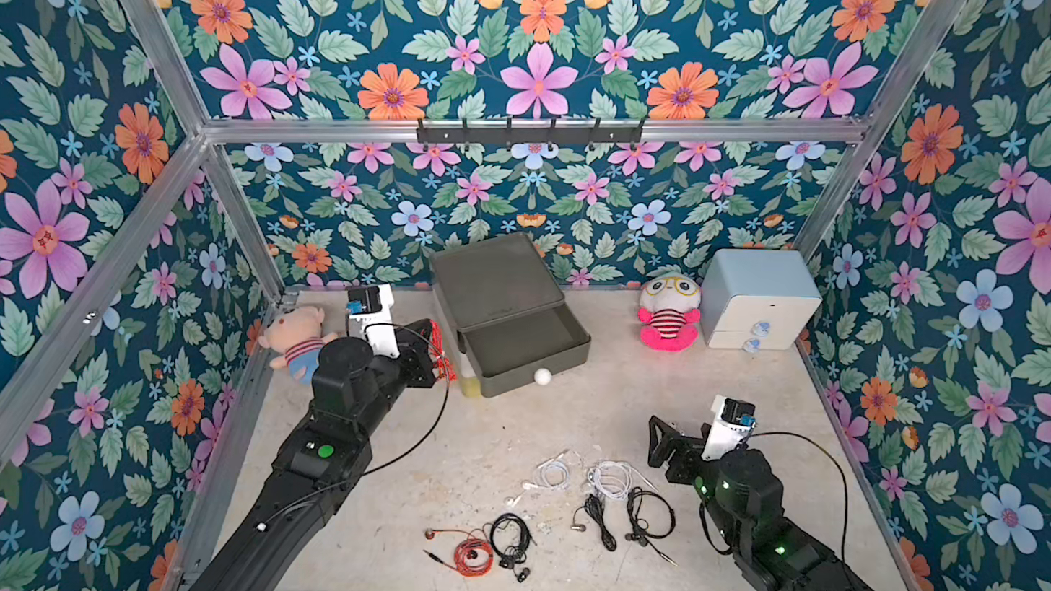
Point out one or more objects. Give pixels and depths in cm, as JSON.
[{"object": "white blue mini drawer cabinet", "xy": [751, 300], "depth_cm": 100.6}]
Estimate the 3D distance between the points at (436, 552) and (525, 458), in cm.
22.3
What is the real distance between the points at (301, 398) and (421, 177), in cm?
49.8
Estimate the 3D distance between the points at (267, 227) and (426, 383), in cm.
68.6
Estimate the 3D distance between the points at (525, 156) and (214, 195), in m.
0.61
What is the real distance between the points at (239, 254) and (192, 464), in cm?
44.2
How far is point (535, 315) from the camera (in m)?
0.90
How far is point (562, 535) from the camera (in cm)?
87.3
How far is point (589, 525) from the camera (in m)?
0.88
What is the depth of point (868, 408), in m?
0.99
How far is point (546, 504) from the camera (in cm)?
90.6
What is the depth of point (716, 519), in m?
0.67
